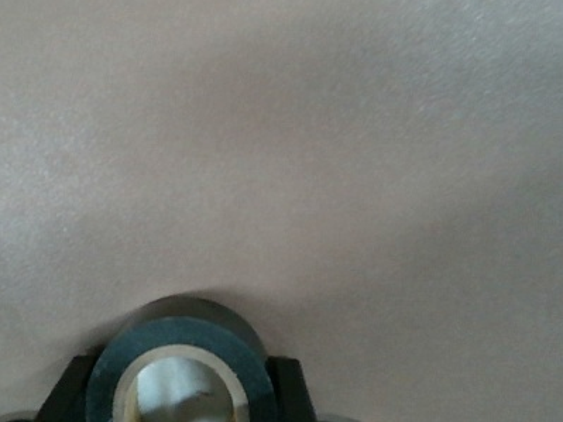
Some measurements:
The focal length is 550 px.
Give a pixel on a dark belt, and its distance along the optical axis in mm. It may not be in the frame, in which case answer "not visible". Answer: not visible
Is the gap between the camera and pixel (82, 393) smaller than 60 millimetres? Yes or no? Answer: No.
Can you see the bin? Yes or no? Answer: No.
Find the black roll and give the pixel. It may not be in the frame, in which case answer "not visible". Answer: (179, 323)
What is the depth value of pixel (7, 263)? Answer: Approx. 145 millimetres.
